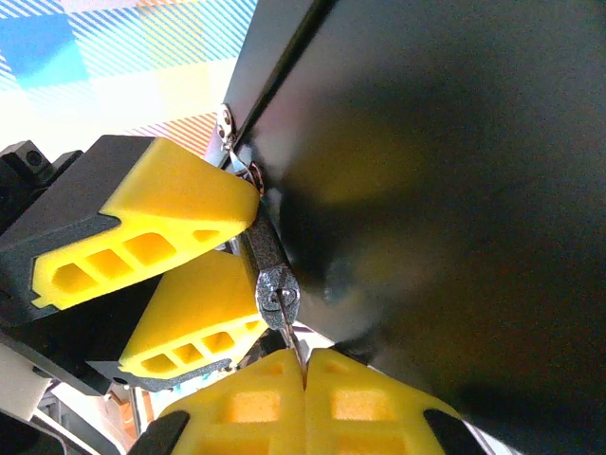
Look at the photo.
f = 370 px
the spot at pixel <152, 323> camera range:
13.9 cm.
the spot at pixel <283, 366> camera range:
8.1 cm.
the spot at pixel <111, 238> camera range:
9.7 cm.
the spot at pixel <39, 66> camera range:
49.3 cm.
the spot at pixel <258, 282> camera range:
10.5 cm.
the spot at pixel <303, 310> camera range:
12.9 cm.
